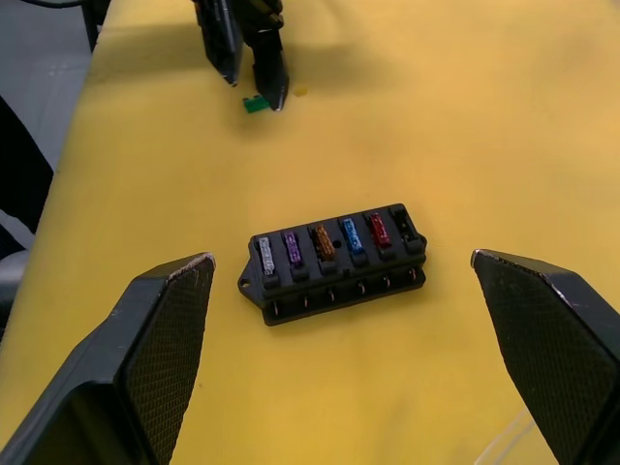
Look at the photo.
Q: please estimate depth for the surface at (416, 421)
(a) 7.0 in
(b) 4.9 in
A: (a)
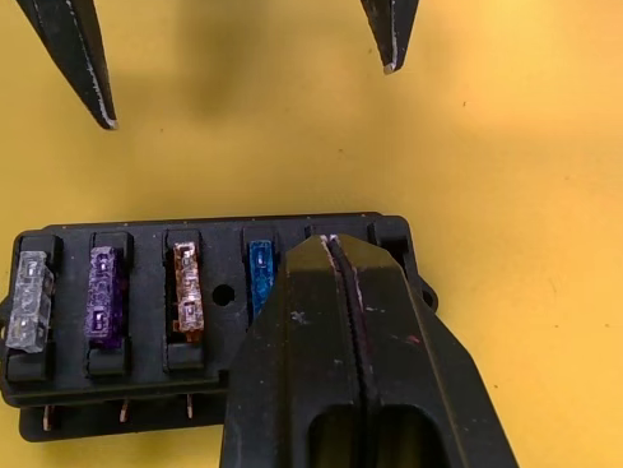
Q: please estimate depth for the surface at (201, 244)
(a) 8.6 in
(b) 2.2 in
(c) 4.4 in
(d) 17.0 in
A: (c)
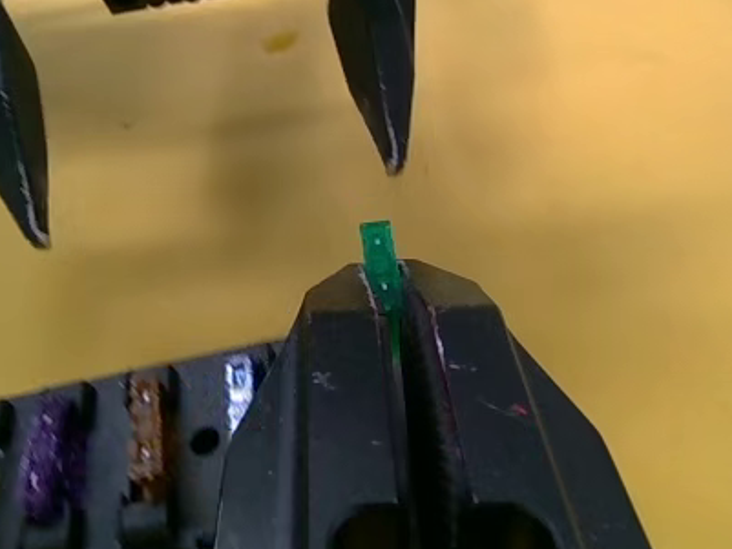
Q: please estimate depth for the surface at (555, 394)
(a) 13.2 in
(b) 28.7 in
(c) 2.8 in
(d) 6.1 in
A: (c)
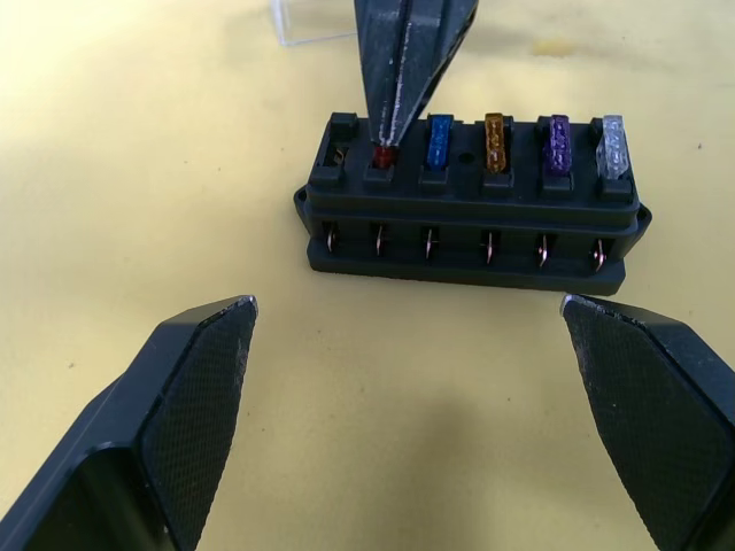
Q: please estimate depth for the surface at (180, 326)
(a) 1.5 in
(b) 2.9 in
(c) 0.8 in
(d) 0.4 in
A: (b)
